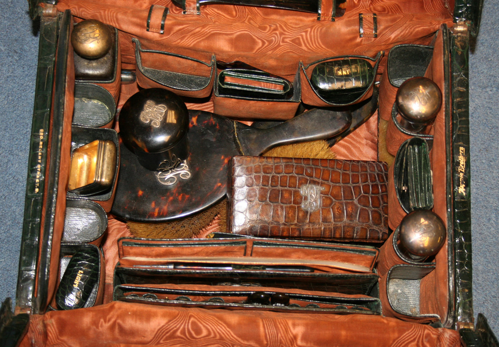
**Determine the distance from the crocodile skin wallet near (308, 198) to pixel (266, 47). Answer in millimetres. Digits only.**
167

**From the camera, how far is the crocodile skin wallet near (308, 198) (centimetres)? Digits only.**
67.3

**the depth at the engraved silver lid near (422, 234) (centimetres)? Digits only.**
59.9

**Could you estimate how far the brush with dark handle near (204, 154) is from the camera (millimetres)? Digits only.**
726

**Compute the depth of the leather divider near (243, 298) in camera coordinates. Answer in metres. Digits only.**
0.622

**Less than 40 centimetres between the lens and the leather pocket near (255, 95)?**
No

